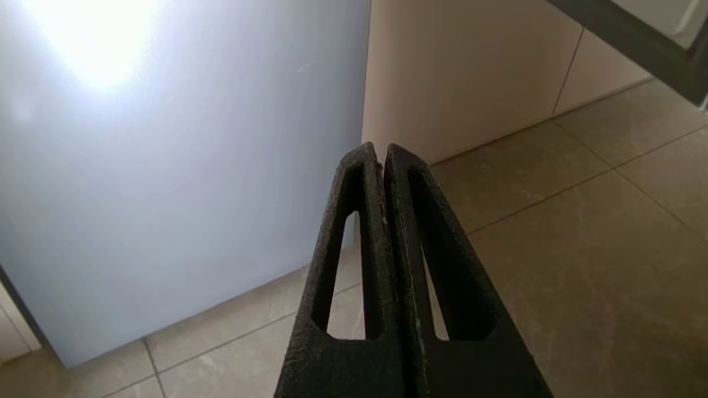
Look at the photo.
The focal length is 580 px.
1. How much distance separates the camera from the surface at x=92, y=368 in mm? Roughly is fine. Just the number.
1063
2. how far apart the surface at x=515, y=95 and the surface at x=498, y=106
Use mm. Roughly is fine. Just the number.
52
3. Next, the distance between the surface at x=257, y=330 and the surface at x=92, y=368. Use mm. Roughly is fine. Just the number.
307
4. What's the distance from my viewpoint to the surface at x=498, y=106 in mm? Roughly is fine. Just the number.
1356
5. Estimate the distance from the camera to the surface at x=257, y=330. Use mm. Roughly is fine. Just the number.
1138
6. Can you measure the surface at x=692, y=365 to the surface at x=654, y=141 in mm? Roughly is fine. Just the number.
636
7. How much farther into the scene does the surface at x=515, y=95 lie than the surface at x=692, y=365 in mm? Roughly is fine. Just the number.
220
